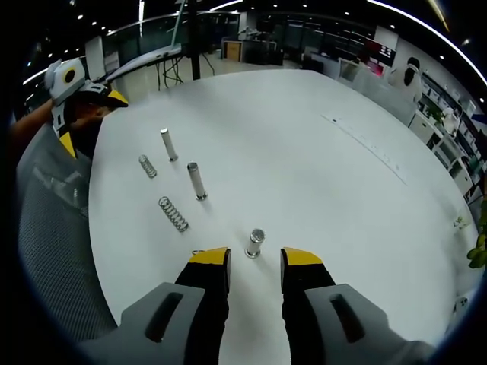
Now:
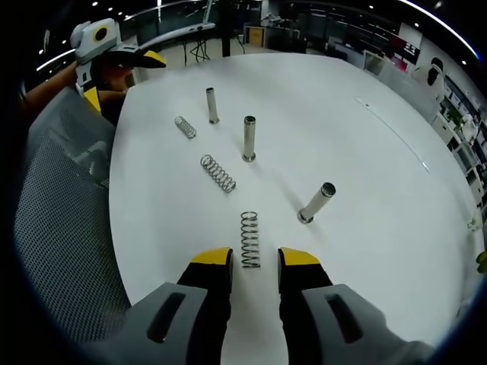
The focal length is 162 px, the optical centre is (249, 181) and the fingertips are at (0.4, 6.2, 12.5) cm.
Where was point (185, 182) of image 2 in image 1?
[147, 221]
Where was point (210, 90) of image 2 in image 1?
[165, 132]
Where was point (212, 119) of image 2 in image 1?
[171, 157]
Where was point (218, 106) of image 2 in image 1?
[175, 145]
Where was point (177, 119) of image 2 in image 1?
[141, 158]
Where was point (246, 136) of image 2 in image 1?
[192, 181]
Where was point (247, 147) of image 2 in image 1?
[197, 189]
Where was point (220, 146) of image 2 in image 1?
[177, 185]
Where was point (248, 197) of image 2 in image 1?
[200, 235]
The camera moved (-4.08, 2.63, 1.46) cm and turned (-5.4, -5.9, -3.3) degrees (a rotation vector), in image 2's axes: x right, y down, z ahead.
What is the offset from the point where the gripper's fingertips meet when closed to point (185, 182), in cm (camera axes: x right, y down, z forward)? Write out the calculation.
In image 1: (147, 221)
Lens distortion: too large to triangulate
Estimated depth: about 17.6 cm
Right of the camera: about -7.3 cm
Down from the camera: about 0.1 cm
Offset = (right, down, depth) - fingertips = (-7.3, 0.1, 17.6) - (0.4, 6.2, 12.5) = (-7.7, -6.1, 5.1) cm
Is that point where the fingertips would close? no
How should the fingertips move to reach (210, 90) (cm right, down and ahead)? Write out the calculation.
In image 1: (165, 132)
Lens distortion: too large to triangulate
Estimated depth: about 19.1 cm
Right of the camera: about -5.3 cm
Down from the camera: about -12.4 cm
Offset = (right, down, depth) - fingertips = (-5.3, -12.4, 19.1) - (0.4, 6.2, 12.5) = (-5.7, -18.6, 6.6) cm
Is that point where the fingertips would close? no
